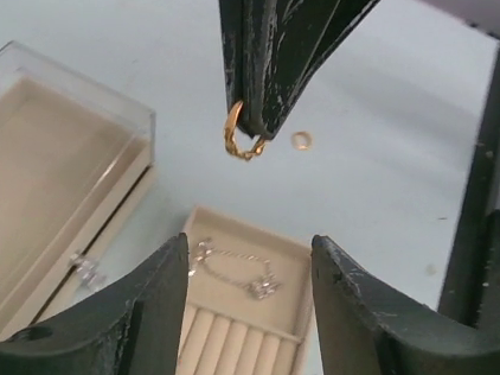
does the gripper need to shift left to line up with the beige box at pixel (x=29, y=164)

Yes

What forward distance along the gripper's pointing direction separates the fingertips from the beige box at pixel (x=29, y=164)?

Approximately 18.9 centimeters

